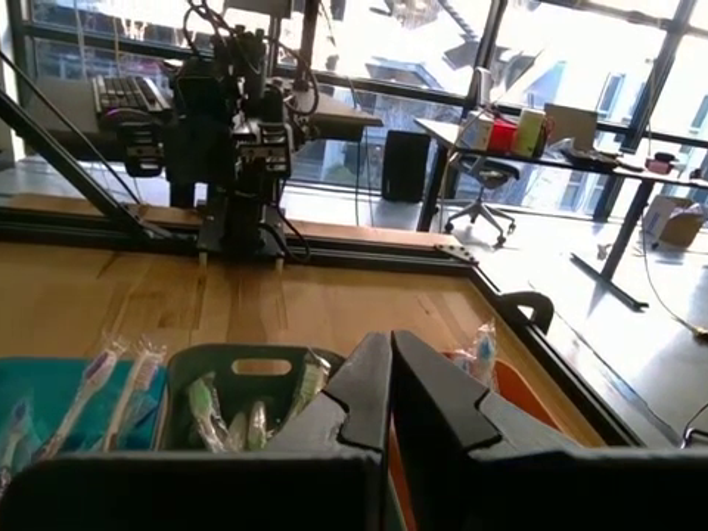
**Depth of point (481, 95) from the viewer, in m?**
Around 3.516 m

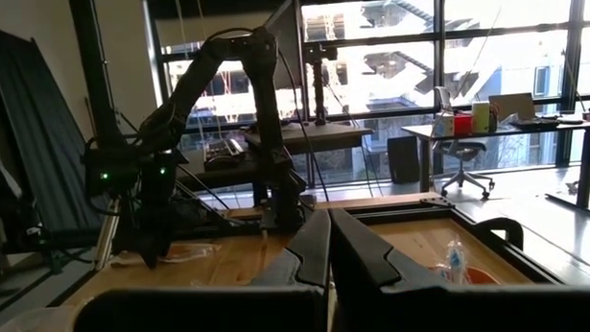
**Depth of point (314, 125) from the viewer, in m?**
Around 1.592 m

